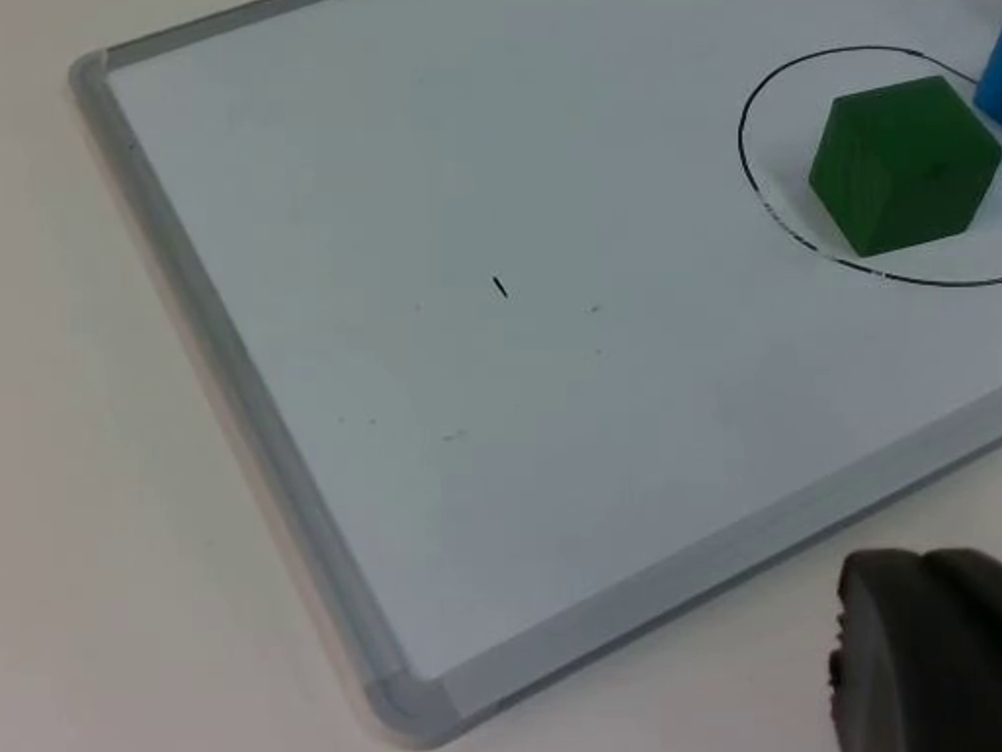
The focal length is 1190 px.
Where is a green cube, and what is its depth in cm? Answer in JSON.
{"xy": [907, 161], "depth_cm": 48.0}
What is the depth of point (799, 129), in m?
0.565
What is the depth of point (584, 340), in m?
0.488
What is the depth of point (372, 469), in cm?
45.1
